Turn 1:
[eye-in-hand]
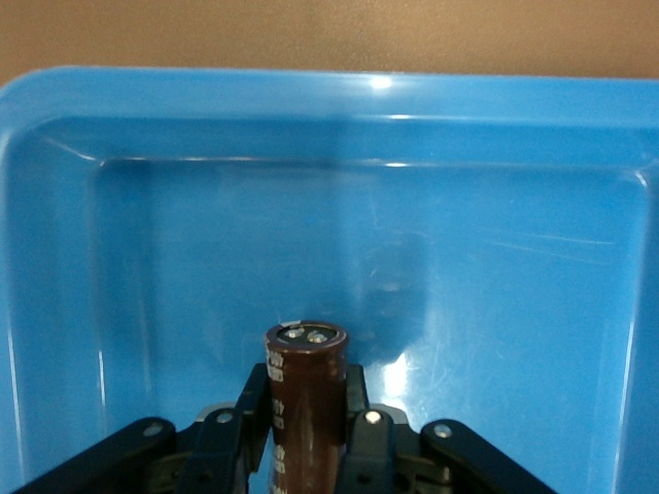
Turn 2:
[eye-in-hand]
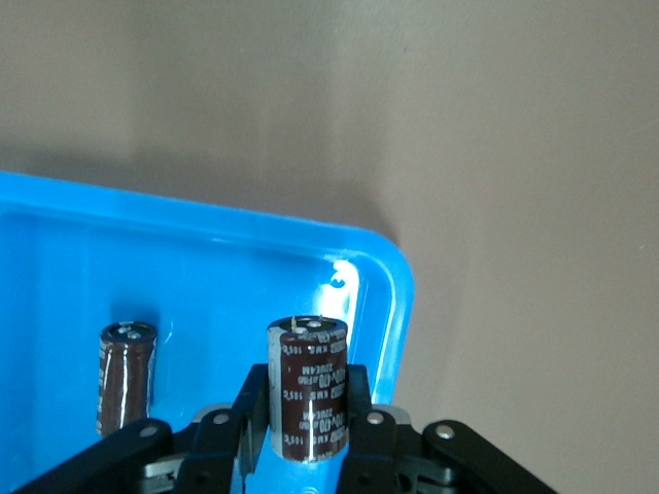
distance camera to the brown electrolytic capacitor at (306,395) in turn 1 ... 12.8cm
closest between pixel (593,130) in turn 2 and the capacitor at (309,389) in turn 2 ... the capacitor at (309,389) in turn 2
